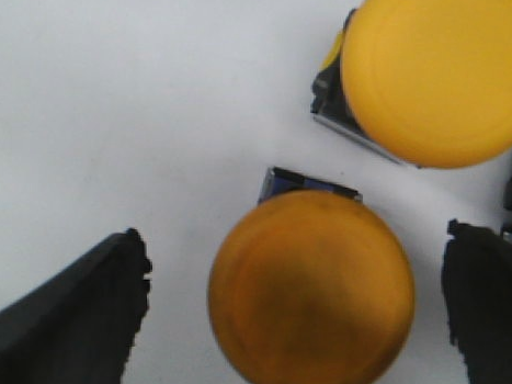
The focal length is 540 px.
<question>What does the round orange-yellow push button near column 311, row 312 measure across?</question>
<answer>3.8 centimetres wide.</answer>
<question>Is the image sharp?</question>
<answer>No, it's rather blurry.</answer>
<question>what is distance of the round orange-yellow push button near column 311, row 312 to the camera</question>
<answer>Depth: 9.7 centimetres.</answer>
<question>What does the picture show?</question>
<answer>Two round orange-yellow button-like objects sit on a pale surface, with dark gripper fingers at the lower left and right edges.</answer>
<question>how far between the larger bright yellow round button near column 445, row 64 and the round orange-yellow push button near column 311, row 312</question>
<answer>Estimated: 5.1 centimetres.</answer>
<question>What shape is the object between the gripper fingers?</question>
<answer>It has a round, domed top.</answer>
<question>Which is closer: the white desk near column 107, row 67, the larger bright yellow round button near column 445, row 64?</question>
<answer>Closer: the larger bright yellow round button</answer>
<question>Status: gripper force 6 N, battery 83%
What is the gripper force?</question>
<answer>6 N</answer>
